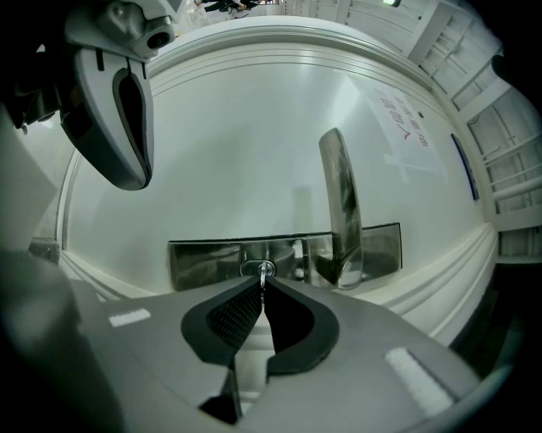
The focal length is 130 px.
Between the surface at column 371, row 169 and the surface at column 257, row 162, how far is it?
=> About 17.4 centimetres.
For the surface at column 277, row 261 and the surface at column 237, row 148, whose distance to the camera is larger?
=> The surface at column 237, row 148.
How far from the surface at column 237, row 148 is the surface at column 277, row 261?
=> About 16.3 centimetres.
